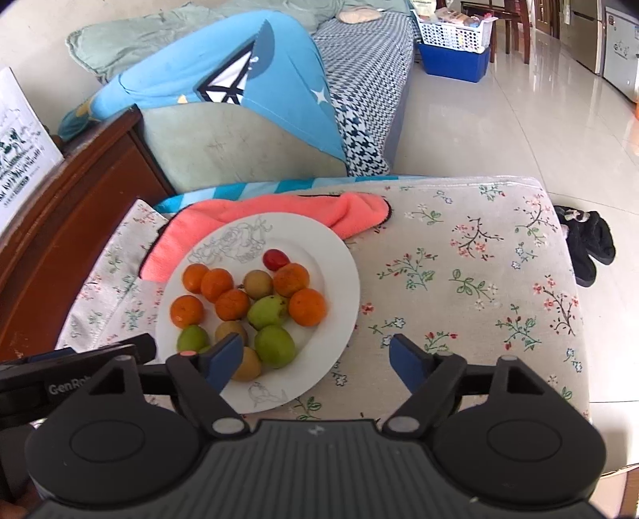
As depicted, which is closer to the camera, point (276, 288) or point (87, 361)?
point (87, 361)

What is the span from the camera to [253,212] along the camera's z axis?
1.082 ft

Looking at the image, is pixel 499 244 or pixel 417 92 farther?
pixel 417 92

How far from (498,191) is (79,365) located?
39.6 cm

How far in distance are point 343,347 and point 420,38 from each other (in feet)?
5.747

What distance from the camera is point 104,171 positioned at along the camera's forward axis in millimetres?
347

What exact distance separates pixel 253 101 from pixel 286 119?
47mm

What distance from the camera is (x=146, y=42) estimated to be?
501 mm

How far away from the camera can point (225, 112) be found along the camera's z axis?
1.121 ft

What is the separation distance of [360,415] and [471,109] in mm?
1324

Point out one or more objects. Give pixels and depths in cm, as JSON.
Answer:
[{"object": "blue blanket", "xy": [224, 80], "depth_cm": 29.9}, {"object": "pink towel", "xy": [280, 208], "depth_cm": 32.4}, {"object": "single cherry tomato", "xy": [276, 258], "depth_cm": 27.1}]

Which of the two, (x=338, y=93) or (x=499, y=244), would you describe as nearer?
(x=499, y=244)

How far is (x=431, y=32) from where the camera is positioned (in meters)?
1.104

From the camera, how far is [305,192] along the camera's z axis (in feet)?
1.216

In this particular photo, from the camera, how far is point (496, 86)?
1.157 metres

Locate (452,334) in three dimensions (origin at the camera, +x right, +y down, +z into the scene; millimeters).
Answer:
(109, 53, 216)

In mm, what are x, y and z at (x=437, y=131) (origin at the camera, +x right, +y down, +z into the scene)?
(460, -522, 975)

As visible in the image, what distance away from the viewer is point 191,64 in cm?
28.7
